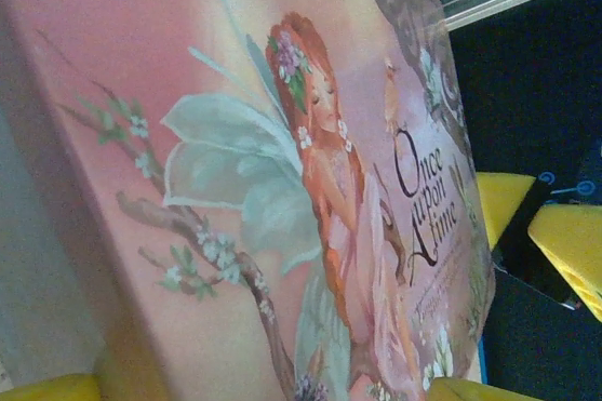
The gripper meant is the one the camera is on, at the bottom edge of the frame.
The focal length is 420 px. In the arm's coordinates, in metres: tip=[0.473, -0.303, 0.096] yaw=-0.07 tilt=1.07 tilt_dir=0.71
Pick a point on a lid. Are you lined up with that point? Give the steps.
Lid: pixel (235, 234)
Going straight down, the gripper lands at: (261, 397)
Offset right in the image ~ -0.015 m
Offset up in the image ~ 0.033 m
Image right, in the arm's axes = (cos(yaw), sin(yaw)) = (cos(-0.07), sin(-0.07)) = (0.998, -0.070)
Image up, in the arm's axes = (-sin(yaw), cos(yaw)) = (0.070, 0.998)
Move = offset right * image right + offset up * image up = -0.015 * (0.998, -0.070) + 0.033 * (0.070, 0.998) = (-0.013, 0.034) m
Target = tip + move = (0.473, -0.303) + (-0.013, 0.034) = (0.460, -0.269) m
Distance to move = sqrt((-0.013)**2 + 0.034**2) = 0.036 m
Lined up (within 0.02 m)? 0.036 >= 0.02, so no
